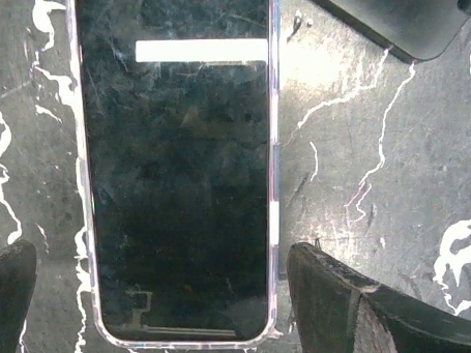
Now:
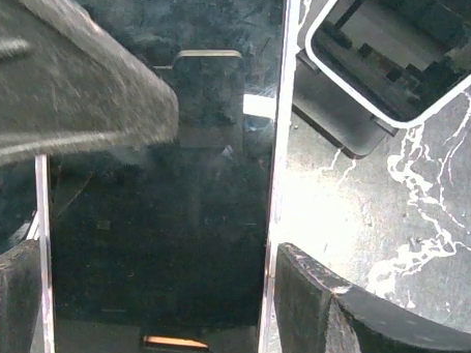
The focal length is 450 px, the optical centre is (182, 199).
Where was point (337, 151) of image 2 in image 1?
[384, 54]
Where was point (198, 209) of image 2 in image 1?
moved
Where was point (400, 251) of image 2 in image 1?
out of view
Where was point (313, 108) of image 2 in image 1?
out of view
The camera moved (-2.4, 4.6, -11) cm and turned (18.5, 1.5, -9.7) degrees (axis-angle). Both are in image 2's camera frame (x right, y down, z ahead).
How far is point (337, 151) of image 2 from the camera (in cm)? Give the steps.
Same point in image 1: (384, 54)
Lens distortion: small
Corrected for the turn = (384, 54) rotated by (-18.5, -1.5, 9.7) degrees = (371, 237)
Shift in y = 237 - 151 = 86 px
Pixels from centre = 237 - 199 = 38 px
Depth = (focal length · move down - pixels from centre · move ahead) / shift = (450 · 4.6 - 38 · (-11)) / 86 = (2070 - (-418)) / 86 = 2488 / 86 = 28.9 cm
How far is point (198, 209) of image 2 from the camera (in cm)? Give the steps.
Same point in image 1: it moved, so can't triangulate
Estimated depth ≈ 13.8 cm
